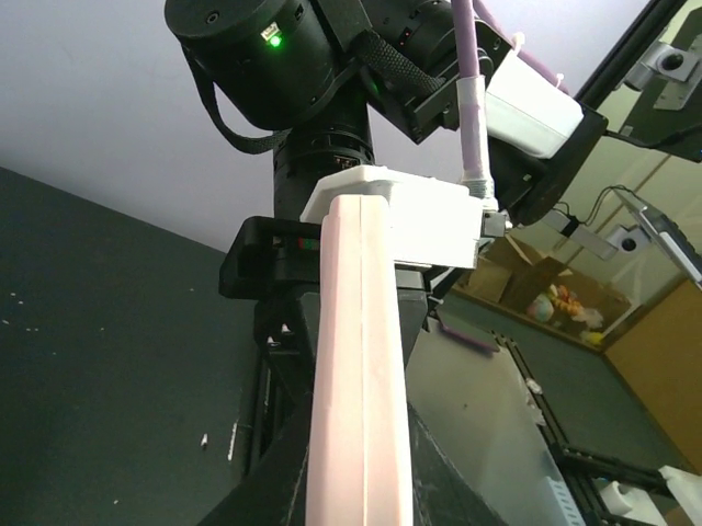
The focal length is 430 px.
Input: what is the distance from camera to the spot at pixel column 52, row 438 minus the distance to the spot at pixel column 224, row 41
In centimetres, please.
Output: 20.8cm.
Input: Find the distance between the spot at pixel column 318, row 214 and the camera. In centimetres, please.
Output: 18.0cm.
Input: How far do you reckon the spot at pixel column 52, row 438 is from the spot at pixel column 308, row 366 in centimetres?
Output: 33.5cm.
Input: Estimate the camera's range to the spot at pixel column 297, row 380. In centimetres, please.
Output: 20.1cm.
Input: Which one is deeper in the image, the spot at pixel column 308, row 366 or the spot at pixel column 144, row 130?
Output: The spot at pixel column 144, row 130.
